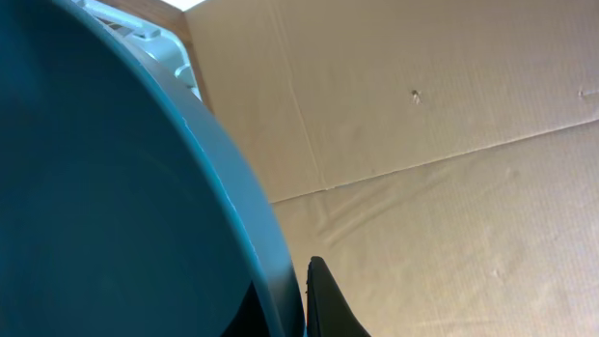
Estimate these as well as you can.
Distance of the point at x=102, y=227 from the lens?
5.3 inches.
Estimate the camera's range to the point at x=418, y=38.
Maybe 18.8 inches.
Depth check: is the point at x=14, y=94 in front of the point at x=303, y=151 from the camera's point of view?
Yes
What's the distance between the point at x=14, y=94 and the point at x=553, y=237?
Roughly 24.0 inches in a straight line.
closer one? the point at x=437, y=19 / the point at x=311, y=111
The point at x=437, y=19 is nearer.
